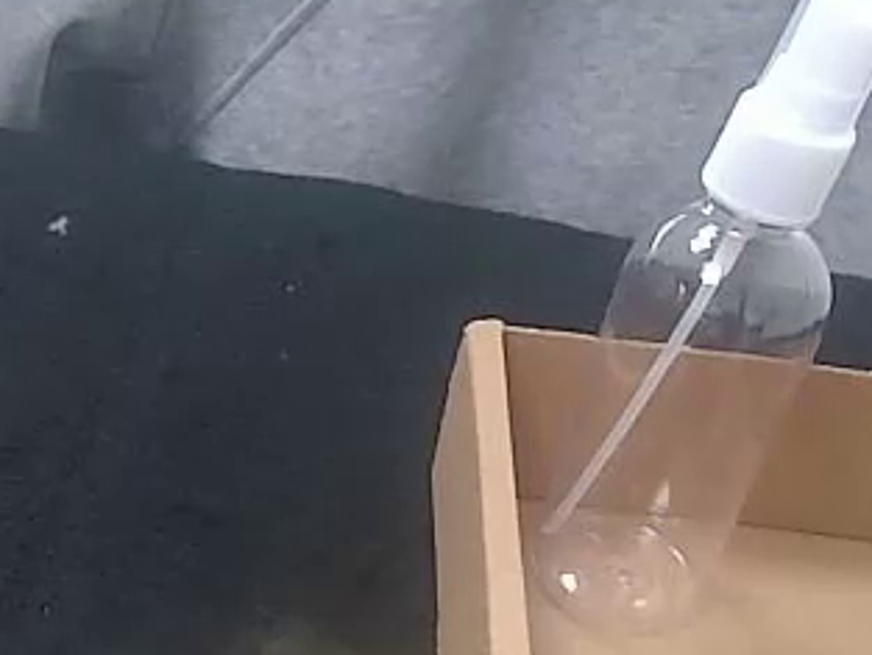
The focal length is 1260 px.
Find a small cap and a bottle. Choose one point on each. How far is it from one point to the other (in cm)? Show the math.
Small cap: at (784, 149), depth ≈ 23.7 cm
Bottle: at (728, 277), depth ≈ 25.3 cm
Offset in the image plane ≈ 2.2 cm
Depth offset = 25.3 − 23.7 = 1.6 cm
Total distance = √(offset in the image plane² + depth offset²) = √(2.2² + 1.6²) = 2.7 cm
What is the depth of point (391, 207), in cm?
47.1
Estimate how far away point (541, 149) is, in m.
0.530
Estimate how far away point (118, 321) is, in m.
0.391
